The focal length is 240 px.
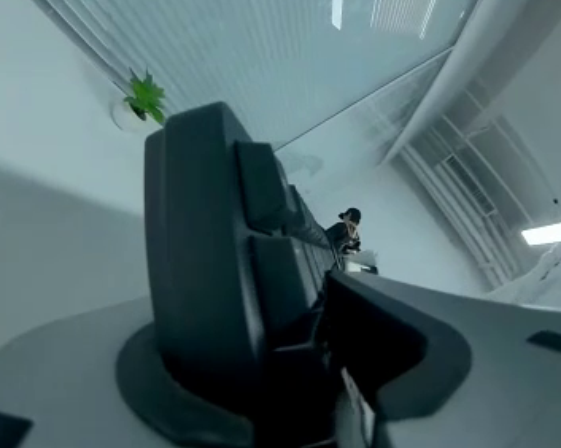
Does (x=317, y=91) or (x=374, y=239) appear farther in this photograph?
(x=374, y=239)

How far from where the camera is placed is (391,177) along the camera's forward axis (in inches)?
121.76

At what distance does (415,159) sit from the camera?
2788 millimetres

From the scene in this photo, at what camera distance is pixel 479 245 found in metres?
2.589

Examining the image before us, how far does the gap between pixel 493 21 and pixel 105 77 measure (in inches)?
82.19

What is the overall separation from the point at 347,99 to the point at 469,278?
3.313 m

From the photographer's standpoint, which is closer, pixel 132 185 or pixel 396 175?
pixel 132 185

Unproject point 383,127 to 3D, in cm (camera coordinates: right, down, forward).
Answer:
(82.4, -72.8, 168.4)

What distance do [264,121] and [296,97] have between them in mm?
152

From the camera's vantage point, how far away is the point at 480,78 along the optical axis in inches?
67.13

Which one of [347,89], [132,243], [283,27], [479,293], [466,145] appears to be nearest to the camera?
[132,243]

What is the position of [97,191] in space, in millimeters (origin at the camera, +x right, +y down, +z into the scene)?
(-230, -29, 262)

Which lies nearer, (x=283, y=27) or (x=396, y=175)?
(x=283, y=27)

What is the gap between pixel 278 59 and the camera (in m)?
0.578

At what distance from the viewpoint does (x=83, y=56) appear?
29.6cm

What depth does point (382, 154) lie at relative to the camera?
2585 millimetres

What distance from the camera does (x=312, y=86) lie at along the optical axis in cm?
77.3

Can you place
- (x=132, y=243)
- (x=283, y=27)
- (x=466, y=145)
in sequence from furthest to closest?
(x=466, y=145)
(x=283, y=27)
(x=132, y=243)

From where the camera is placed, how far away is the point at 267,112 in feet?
2.618

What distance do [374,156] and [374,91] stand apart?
1475 millimetres

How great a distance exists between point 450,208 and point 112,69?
134.35 inches

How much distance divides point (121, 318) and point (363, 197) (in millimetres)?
3109

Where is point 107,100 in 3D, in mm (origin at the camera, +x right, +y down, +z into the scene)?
(-318, -202, 339)
